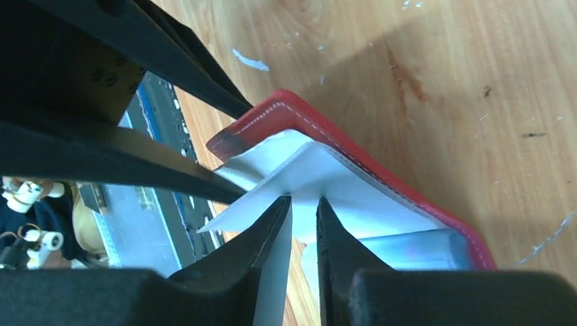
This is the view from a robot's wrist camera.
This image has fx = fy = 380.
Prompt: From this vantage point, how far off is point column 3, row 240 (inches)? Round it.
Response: I'd say 42 in.

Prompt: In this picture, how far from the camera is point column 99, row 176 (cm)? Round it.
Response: It's about 13 cm away.

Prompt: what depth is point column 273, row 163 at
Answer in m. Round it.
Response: 0.14 m, roughly.

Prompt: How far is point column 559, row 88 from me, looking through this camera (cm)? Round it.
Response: It's roughly 10 cm from the lens.

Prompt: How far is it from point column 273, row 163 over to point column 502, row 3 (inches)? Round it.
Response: About 4 in, straight-line.

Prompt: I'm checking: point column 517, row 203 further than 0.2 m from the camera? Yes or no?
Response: No.

